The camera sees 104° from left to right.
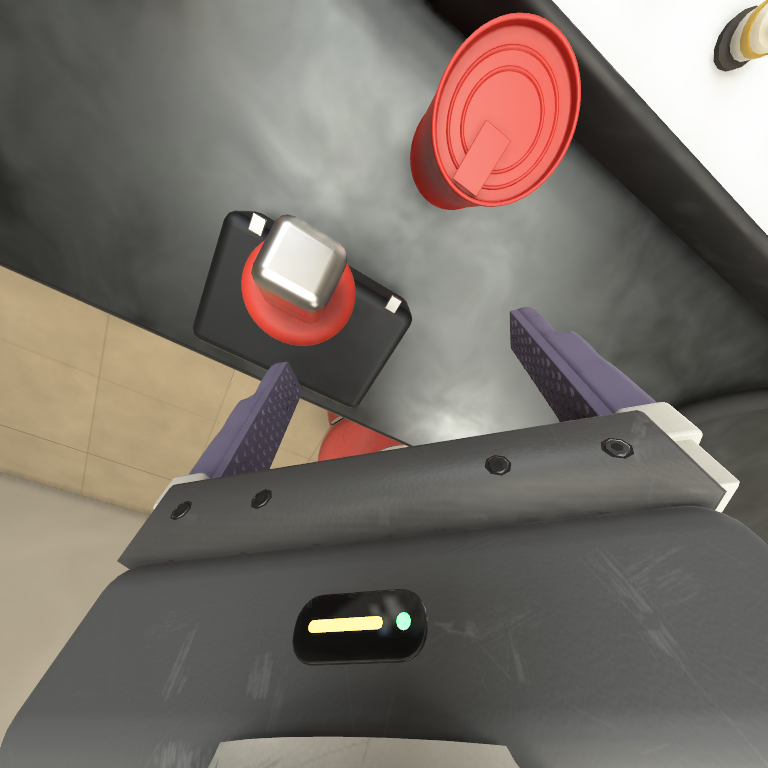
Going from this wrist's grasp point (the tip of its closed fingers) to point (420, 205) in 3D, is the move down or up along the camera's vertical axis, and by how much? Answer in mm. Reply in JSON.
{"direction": "up", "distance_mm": 111}

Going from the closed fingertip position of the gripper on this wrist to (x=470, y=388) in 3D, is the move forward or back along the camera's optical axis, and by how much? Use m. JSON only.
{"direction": "forward", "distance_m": 0.135}

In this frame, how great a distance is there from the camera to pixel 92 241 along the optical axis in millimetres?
217

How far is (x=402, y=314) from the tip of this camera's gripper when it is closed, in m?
0.059

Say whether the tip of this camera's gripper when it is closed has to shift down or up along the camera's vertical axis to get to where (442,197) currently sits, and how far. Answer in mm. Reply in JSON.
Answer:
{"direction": "up", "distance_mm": 92}

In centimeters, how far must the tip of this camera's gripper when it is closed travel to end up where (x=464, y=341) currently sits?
13.1

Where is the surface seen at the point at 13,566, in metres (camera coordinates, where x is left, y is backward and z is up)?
(1.324, -1.071, -0.652)

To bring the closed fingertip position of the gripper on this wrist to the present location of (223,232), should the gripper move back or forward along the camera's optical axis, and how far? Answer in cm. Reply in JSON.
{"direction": "forward", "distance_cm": 2.2}

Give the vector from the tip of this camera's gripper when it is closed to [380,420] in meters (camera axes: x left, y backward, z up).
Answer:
(0.010, -0.151, -0.052)

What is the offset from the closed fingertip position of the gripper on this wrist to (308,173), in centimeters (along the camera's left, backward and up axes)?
(5.7, -4.9, 12.6)

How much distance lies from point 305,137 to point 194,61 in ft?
0.225

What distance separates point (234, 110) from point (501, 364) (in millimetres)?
266

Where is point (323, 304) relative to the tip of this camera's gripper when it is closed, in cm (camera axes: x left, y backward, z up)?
(2.0, 8.3, 0.3)

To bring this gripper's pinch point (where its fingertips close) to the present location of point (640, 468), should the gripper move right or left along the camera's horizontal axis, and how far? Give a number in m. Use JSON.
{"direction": "right", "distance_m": 0.036}

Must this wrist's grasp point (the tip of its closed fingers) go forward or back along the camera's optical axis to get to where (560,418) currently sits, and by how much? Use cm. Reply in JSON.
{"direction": "back", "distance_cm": 5.2}

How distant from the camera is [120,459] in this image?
1243mm

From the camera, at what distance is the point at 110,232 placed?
21.4 centimetres

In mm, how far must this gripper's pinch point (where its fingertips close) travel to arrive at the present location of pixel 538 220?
164

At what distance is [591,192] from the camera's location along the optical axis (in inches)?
8.33

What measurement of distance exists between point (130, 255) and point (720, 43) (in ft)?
1.279
